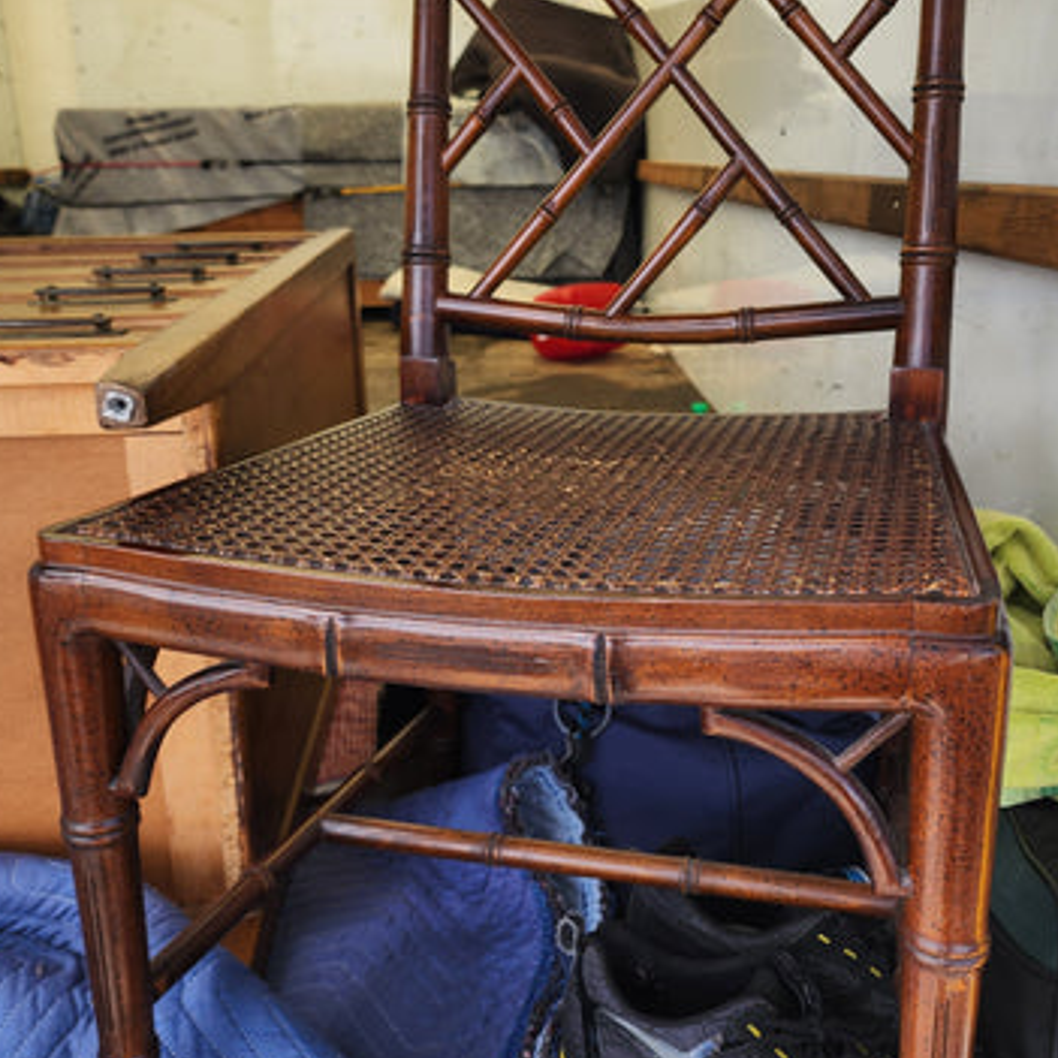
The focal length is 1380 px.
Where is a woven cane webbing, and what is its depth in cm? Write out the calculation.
Location: (577, 507)
Endpoints: (70, 525), (947, 507)
Apparent size = sqrt((947 - 70)**2 + (525 - 507)**2) = 877 px
Real size ~ 43.0 cm
Distance = focal length * real size / apparent size = 1380 * 43.0 / 877 = 67.7 cm
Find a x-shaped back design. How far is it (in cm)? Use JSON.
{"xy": [691, 40], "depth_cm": 91.4}
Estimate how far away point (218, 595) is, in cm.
59.3
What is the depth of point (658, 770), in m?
1.04
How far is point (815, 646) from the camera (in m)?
0.54
